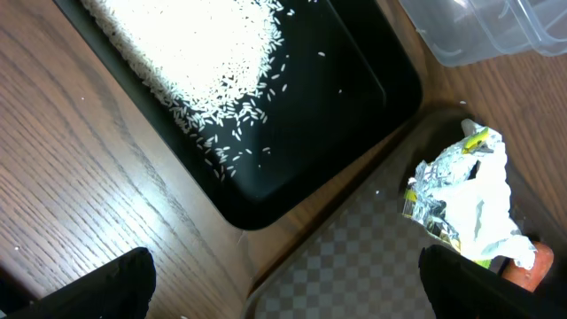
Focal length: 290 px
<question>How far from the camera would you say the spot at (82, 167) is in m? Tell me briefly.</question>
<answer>Around 0.225 m.</answer>
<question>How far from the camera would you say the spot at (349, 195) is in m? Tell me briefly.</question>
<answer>Estimated at 0.266 m.</answer>
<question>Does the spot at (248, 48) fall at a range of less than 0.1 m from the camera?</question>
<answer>No</answer>
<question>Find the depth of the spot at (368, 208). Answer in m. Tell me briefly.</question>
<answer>The depth is 0.268 m.</answer>
